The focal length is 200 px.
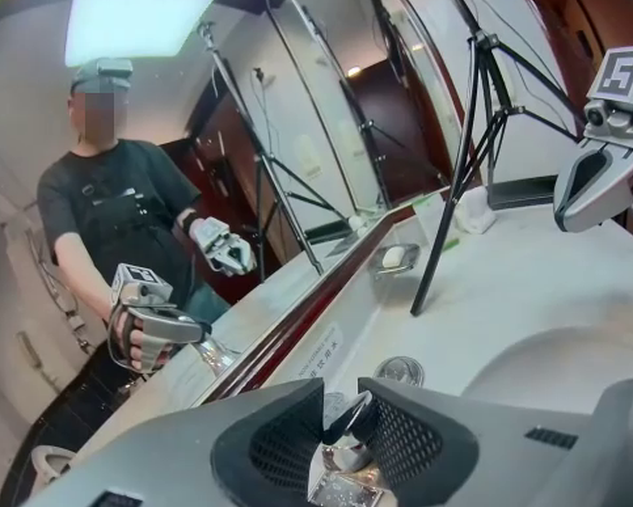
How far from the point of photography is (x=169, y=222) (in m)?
0.638

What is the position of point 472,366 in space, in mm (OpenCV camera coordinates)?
(186, 132, 171)

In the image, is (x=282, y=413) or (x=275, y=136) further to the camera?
(x=275, y=136)

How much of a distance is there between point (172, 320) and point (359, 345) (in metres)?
0.281

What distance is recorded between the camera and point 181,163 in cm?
132.6

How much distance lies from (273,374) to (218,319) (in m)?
0.625

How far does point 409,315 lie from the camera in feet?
1.001

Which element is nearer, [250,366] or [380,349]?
[250,366]

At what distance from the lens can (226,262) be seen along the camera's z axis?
50.0cm

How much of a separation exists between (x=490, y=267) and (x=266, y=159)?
25.16 inches

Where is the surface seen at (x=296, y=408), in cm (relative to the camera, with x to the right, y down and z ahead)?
(-1.0, 6.8, 7.3)

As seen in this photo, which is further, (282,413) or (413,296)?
(413,296)

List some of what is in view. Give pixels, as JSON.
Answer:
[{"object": "lever handle", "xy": [346, 417]}]

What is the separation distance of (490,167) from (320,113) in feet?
2.113

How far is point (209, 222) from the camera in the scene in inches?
21.21

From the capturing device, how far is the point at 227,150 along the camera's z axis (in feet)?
4.582

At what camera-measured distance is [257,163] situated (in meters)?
0.581

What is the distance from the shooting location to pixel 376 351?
0.868ft
